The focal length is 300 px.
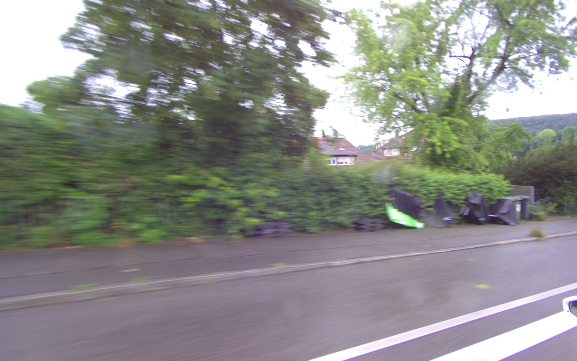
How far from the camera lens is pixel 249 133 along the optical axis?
7174 mm

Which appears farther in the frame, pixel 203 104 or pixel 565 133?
pixel 565 133

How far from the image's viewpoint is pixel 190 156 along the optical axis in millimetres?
6552

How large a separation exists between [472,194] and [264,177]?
780cm

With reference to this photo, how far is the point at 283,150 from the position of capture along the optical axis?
28.2ft

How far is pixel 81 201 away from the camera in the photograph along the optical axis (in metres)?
5.69

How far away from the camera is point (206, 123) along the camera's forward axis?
650 centimetres

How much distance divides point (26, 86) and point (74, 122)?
2.48 meters

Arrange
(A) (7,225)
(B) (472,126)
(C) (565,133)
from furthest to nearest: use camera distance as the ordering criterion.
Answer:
(B) (472,126) → (C) (565,133) → (A) (7,225)

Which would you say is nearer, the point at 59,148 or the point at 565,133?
the point at 59,148

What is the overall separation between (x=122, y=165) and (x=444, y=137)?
12610 mm

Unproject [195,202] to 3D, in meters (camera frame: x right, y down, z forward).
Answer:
(-2.11, 0.42, 6.56)

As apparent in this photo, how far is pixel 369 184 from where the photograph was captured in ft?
28.0

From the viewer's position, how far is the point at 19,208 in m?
5.30

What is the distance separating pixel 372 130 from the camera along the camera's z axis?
21814mm

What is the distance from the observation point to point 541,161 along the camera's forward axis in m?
15.7

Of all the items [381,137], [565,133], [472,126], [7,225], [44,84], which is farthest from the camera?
[381,137]

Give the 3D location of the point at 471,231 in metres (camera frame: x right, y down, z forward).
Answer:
(5.25, 1.36, 8.61)

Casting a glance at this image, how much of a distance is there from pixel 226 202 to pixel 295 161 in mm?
2960

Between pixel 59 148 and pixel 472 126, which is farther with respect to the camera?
pixel 472 126

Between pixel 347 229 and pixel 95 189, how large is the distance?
6.01 metres

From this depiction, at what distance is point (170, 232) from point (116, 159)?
68.9 inches

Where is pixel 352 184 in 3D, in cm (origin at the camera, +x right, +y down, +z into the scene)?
(175, 5, 829)
